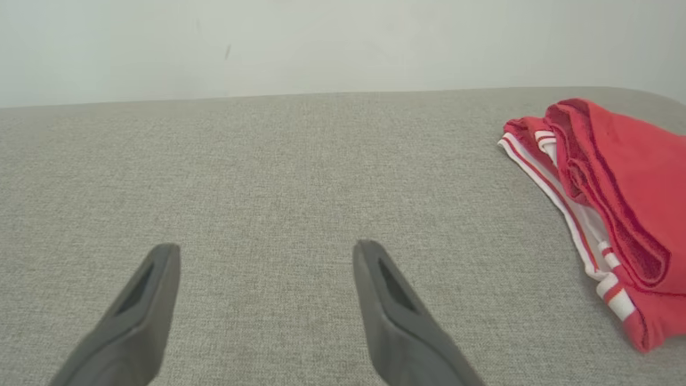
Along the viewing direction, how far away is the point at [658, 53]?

611mm from the camera.

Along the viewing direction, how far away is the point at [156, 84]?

592mm from the camera.

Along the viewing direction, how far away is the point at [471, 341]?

201mm from the camera.

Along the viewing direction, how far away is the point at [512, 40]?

592mm from the camera.

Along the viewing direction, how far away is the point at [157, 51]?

568mm from the camera.

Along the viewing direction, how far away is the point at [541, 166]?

308mm from the camera.

